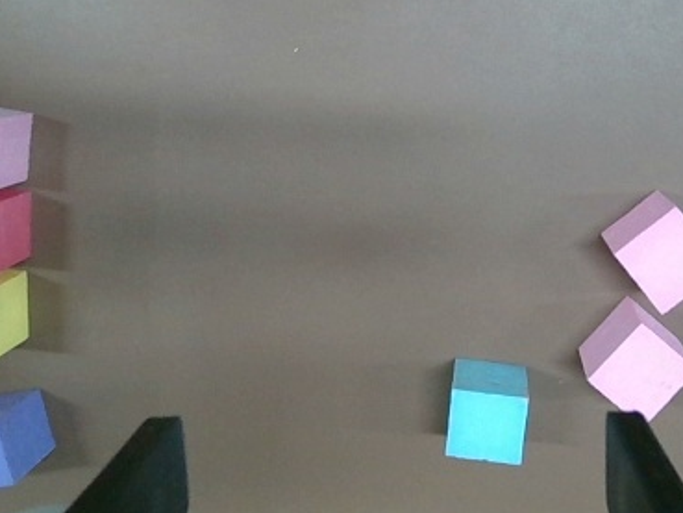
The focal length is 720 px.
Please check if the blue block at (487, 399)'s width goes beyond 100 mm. No
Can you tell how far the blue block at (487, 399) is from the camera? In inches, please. 22.2 in from the camera.
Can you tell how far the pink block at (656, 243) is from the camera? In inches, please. It's 21.0 in away.
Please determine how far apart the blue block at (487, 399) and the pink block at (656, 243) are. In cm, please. approx 17.9 cm
